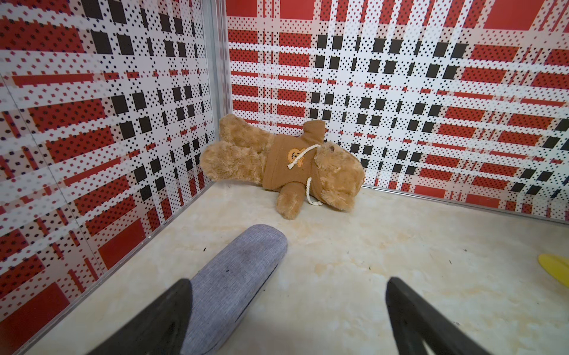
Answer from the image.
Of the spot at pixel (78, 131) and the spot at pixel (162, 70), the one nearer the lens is the spot at pixel (78, 131).
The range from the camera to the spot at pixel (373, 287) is 25.6 centimetres.
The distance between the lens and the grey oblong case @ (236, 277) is 21.3 centimetres.
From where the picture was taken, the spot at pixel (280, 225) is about 33.9 centimetres away.
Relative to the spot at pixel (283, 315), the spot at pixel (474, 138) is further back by 20.8 centimetres.
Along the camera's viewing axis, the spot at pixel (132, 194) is 31.5 centimetres out.
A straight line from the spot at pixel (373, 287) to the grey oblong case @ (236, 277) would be 17.2 centimetres long.
